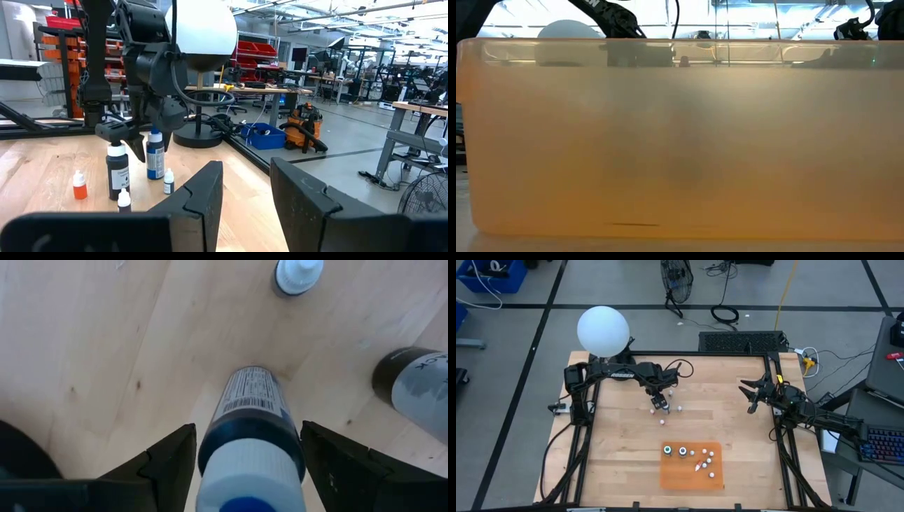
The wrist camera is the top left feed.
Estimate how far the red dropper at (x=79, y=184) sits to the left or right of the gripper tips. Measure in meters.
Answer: 0.259 meters to the left
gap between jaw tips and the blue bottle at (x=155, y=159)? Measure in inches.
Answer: roughly 15.1 inches
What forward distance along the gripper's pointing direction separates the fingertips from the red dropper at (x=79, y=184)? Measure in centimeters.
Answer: roughly 22.6 centimeters
